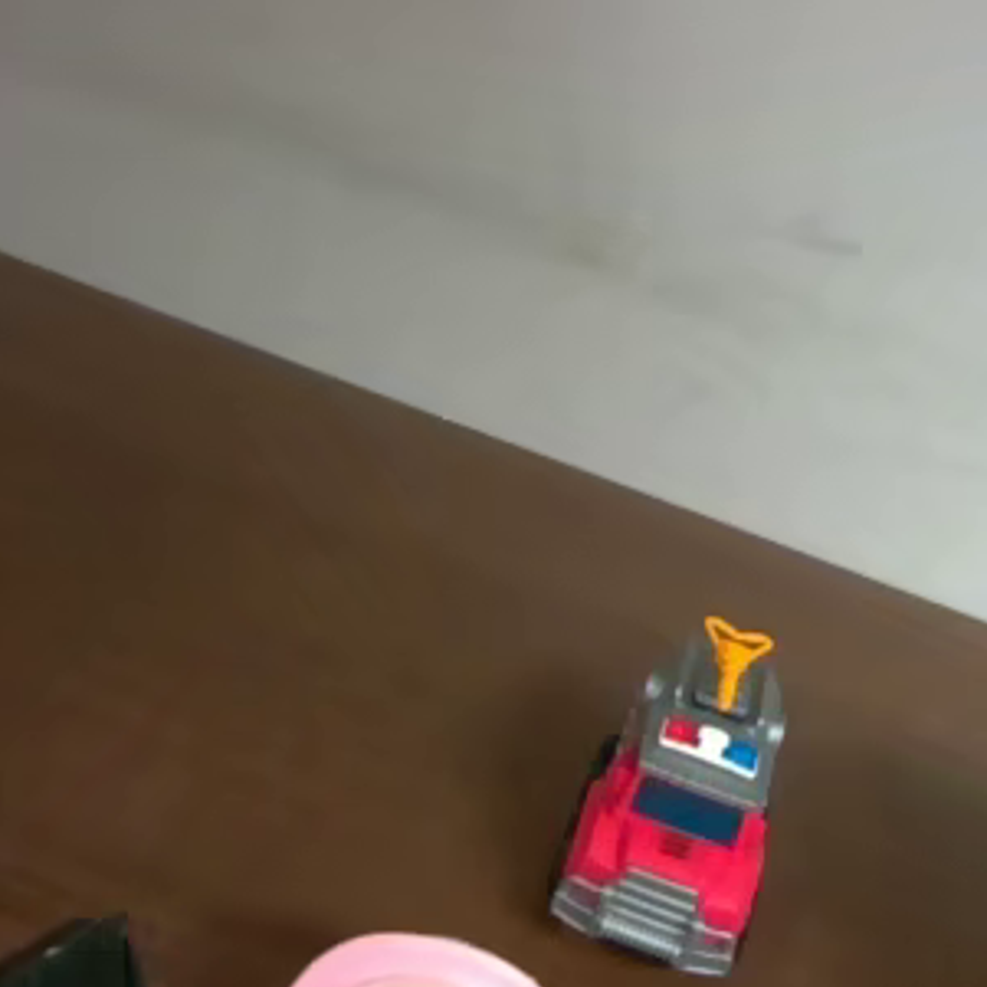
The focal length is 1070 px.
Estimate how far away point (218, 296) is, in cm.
64.1
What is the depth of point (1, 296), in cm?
60.0
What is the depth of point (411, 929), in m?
0.31
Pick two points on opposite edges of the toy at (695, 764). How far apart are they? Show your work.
Actual span ≈ 10.7 cm
Edges: (634, 950), (740, 632)
Apparent span = √((740 - 634)² + (950 - 632)²) = 335 px
